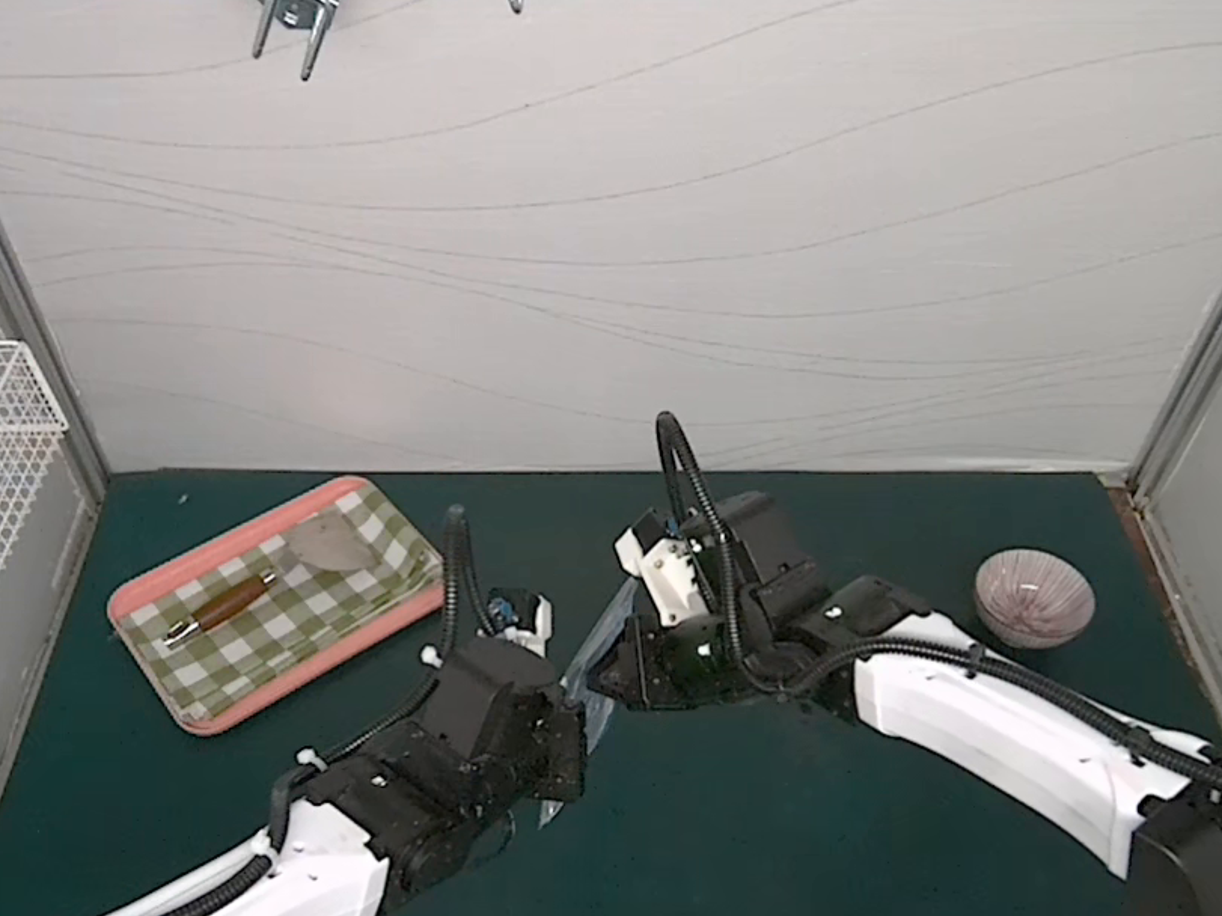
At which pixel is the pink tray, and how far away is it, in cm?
(222, 630), 109.3 cm
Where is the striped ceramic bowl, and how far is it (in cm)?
(1031, 598), 111.6 cm
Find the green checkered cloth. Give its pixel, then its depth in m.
(303, 588), 1.132 m
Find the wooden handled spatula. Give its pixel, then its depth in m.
(326, 538), 1.157 m
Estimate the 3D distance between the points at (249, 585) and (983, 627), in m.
0.729
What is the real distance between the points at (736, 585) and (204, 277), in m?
0.650
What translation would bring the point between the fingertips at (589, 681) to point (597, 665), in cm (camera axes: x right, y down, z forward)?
0.6, -1.5, -2.2
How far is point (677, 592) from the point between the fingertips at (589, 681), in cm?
10.7
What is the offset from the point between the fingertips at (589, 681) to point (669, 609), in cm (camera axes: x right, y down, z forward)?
5.7, -5.8, -7.4
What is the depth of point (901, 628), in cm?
63.2
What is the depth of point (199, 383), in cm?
116.4
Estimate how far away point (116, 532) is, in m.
1.193
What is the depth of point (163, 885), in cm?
51.3
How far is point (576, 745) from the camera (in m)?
0.749
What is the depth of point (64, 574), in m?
1.184
